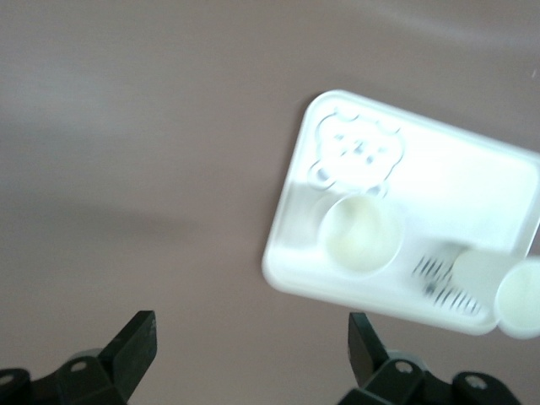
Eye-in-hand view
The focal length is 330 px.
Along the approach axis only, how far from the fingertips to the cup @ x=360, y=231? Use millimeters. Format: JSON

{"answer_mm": 203}

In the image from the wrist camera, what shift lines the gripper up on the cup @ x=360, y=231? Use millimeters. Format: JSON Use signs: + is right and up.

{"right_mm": 108, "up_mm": 16}

